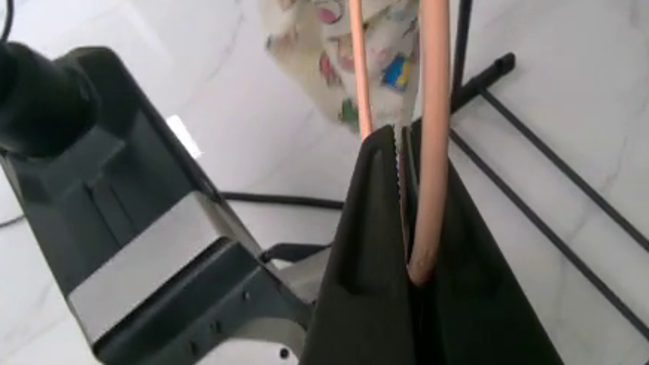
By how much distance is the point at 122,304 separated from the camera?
39.9cm

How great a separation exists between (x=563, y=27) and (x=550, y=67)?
0.447 ft

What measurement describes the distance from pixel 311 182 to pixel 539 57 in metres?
0.681

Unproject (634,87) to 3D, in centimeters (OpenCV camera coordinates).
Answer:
(77.9, -23.8, 113.4)

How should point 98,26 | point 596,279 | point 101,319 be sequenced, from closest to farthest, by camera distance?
point 101,319 < point 596,279 < point 98,26

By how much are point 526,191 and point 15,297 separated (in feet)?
4.026

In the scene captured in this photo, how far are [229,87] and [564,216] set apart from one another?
3.003 feet

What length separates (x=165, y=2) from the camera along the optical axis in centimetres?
148.4

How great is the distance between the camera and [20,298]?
1.186m

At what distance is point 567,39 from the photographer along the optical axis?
1.214 metres

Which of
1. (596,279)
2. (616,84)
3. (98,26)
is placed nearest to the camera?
(596,279)

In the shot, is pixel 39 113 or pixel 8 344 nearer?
pixel 39 113

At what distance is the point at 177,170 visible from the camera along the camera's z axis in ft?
1.406

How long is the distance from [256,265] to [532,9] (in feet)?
3.931

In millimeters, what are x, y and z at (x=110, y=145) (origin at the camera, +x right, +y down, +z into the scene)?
(-193, -34, 447)

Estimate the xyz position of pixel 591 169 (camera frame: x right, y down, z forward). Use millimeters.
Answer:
(628, -31, 1082)

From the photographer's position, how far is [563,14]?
1244mm

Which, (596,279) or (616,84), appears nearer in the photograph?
(596,279)

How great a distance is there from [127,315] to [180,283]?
0.157 feet

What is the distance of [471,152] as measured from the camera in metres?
1.141

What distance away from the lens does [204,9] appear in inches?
57.06

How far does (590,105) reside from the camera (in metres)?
1.138

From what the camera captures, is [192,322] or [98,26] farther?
[98,26]
